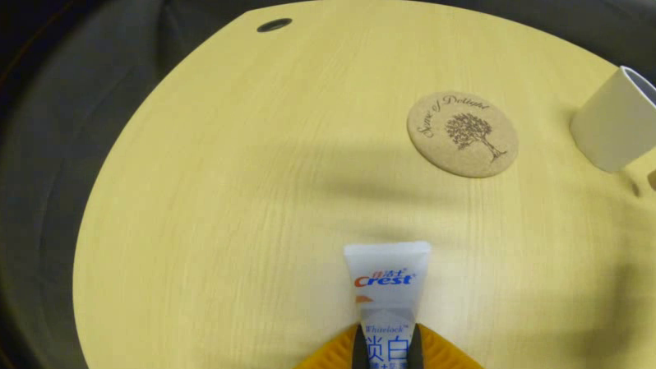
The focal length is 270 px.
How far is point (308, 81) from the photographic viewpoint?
264 millimetres

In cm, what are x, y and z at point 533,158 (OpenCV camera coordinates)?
(18.1, -3.5, 18.1)

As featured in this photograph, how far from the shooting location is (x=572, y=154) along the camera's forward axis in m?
0.176

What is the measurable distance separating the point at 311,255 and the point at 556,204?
20.8cm

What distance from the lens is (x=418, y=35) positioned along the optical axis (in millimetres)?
297

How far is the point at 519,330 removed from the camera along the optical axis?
0.385 feet

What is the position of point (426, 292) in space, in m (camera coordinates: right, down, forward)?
(0.062, 0.080, 0.147)

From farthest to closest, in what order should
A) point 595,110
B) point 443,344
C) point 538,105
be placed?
point 538,105 → point 595,110 → point 443,344

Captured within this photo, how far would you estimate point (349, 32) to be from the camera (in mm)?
318

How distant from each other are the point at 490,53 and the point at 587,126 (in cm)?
17.9

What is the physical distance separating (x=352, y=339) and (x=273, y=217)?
0.370 feet

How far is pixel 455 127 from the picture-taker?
0.203 metres

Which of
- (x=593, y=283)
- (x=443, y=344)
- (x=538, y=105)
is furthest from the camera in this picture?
(x=538, y=105)

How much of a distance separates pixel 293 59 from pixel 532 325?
1.290ft

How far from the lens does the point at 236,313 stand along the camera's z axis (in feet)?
0.526

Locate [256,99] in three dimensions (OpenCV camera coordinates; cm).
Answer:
(-8.1, -10.4, 26.3)

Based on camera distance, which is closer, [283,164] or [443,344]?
[443,344]

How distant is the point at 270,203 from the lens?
0.198m

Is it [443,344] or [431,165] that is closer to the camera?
[443,344]

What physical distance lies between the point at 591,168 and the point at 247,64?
435 millimetres

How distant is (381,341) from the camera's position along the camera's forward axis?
103mm

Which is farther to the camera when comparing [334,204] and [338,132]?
[338,132]

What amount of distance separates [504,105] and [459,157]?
4.22 inches
